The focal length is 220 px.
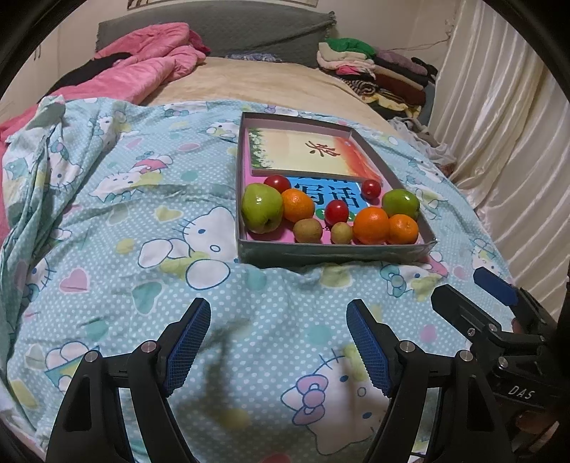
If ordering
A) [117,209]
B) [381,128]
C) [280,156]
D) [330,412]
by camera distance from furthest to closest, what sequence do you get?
[381,128] → [280,156] → [117,209] → [330,412]

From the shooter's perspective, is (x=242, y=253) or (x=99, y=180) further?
(x=99, y=180)

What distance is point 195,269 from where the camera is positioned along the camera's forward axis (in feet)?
0.534

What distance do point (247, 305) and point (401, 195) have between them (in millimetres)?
218

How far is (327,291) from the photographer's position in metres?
0.192

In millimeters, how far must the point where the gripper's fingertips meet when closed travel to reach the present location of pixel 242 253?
64

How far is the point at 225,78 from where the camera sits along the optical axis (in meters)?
0.663

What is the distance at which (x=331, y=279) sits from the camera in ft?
0.647

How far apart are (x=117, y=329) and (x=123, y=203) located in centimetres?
14.2

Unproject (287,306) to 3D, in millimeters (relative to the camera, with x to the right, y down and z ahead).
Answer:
(6, 51, 172)

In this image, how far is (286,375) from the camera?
0.141 meters

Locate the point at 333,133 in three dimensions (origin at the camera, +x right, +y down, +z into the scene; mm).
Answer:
(105, -218, 385)

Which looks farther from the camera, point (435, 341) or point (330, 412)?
point (435, 341)

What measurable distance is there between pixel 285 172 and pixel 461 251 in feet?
1.008

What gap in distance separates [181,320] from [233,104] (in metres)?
0.468

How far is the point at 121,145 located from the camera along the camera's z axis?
10.82 inches

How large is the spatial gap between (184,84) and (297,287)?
772mm

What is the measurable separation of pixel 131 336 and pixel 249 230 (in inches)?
5.63

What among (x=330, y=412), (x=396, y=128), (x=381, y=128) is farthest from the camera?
(x=396, y=128)

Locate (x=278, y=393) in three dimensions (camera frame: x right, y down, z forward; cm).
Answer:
(-0.1, 10.6, 13.0)

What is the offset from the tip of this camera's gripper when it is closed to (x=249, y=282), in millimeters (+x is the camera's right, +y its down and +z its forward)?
(-25, -3, 44)

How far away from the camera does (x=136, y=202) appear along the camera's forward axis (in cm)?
20.3

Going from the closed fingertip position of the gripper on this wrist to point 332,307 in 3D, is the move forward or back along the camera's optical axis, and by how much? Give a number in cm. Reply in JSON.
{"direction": "forward", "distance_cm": 5.3}

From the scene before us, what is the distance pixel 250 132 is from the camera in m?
0.330

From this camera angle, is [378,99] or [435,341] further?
[378,99]

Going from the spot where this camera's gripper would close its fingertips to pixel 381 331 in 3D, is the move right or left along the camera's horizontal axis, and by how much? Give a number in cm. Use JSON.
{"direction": "right", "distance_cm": 4.4}

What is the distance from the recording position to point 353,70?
3.745ft
